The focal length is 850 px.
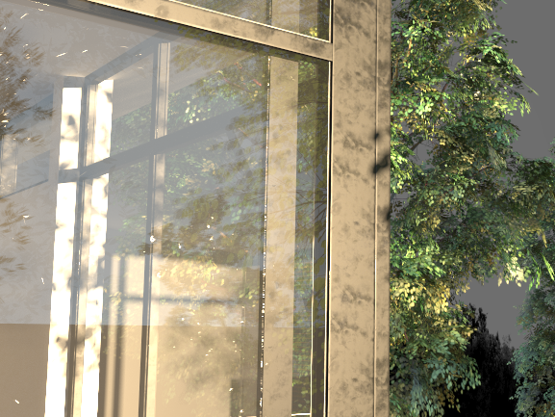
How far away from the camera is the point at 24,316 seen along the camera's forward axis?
1.74m

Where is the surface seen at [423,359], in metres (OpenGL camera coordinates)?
(1.55, -1.60, -8.92)

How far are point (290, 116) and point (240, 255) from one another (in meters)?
0.38

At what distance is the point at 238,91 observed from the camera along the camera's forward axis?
2.07 meters

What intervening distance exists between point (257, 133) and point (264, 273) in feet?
1.13

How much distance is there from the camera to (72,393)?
178 cm

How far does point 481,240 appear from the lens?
1169 cm

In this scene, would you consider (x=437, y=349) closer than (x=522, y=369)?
Yes

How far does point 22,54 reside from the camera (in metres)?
1.79

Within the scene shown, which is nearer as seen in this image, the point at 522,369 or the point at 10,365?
the point at 10,365

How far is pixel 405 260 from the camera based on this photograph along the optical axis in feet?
30.7

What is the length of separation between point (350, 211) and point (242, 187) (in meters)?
0.33

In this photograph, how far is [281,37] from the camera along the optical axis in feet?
7.07

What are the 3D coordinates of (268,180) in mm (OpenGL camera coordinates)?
(-20, 68, -2097)

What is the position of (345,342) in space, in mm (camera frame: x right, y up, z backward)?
(175, -342, -2165)

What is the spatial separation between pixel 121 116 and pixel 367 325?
83 cm

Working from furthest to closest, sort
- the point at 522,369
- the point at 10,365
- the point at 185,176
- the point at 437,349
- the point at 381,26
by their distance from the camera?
the point at 522,369, the point at 437,349, the point at 381,26, the point at 185,176, the point at 10,365

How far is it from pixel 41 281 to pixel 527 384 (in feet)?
56.2

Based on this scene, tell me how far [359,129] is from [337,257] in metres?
0.35

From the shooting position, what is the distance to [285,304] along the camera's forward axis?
2085 millimetres

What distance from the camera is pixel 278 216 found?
210 centimetres

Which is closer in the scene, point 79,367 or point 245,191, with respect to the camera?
point 79,367

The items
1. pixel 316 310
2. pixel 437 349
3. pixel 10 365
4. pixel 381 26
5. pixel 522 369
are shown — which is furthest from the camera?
pixel 522 369
